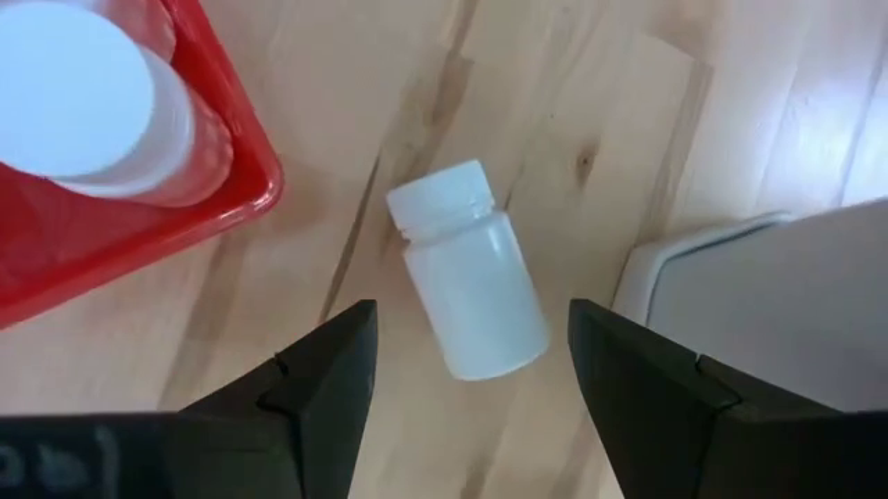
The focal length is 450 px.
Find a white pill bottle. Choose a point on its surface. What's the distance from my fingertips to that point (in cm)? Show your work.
Where the fingertips would meet: pixel (485, 323), depth ≈ 10.9 cm
White pill bottle: pixel (469, 290), depth ≈ 14.7 cm
Ahead = object depth - fingertip depth = 14.7 - 10.9 = 3.8 cm
Right of the fingertips ≈ -0.1 cm
Down from the fingertips ≈ -0.4 cm
Distance = √(ahead² + right² + down²) = √(3.8² + (-0.1)² + (-0.4)²) = 3.8 cm
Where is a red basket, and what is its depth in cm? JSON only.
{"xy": [83, 236], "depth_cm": 15.3}
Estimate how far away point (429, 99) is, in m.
0.180
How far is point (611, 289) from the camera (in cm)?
20.0
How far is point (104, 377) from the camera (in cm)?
15.6
